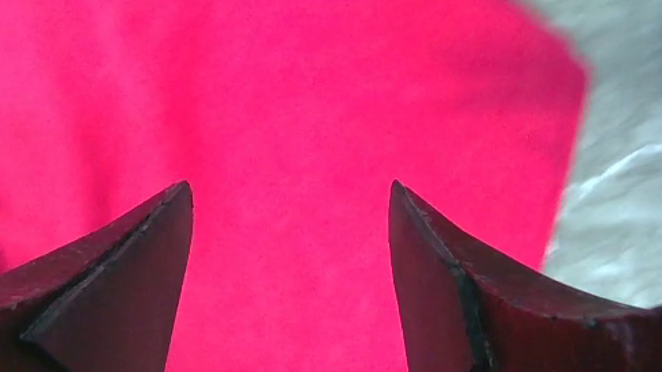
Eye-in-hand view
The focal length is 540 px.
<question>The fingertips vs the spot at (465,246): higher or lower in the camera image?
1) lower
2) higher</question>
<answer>2)</answer>
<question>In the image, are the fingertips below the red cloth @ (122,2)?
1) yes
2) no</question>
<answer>1)</answer>
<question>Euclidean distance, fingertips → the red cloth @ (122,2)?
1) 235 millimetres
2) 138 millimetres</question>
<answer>2)</answer>
